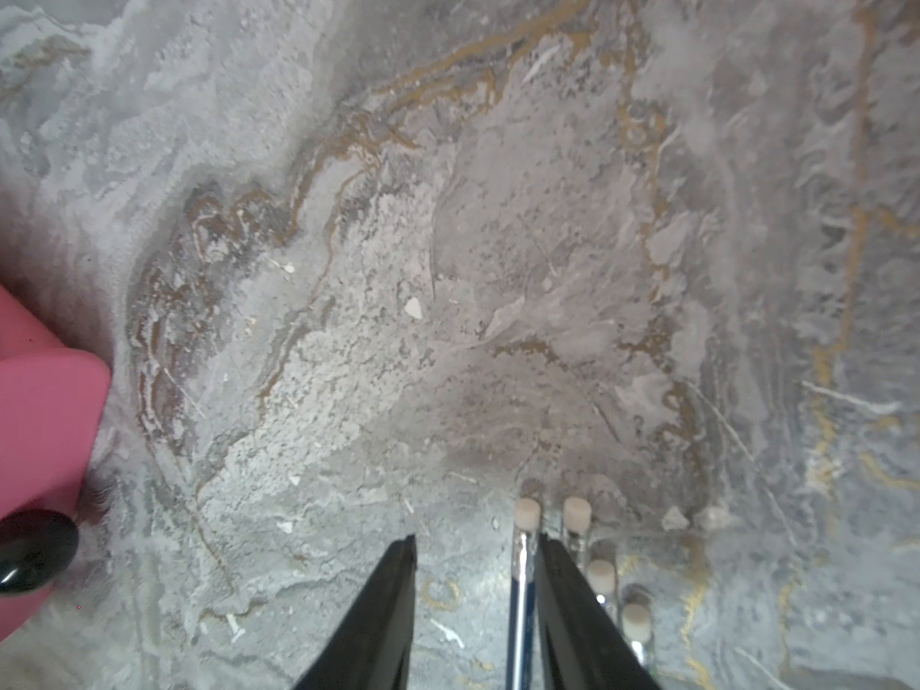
From this vantage point, how far off is the round black knob? [mm] -> 155 millimeters
Is the target, the round black knob, left or right of where the fingers are? -> left
